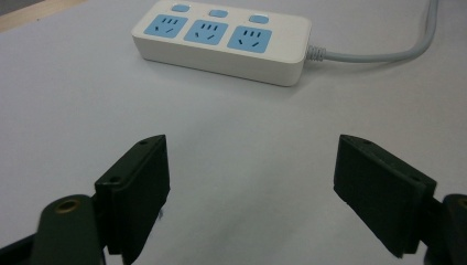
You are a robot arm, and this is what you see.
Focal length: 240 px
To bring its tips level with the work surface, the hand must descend 6.5 centimeters.
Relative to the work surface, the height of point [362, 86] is 0.0 centimeters.
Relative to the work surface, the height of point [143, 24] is 3.0 centimeters.
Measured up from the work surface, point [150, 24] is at 3.1 centimeters.
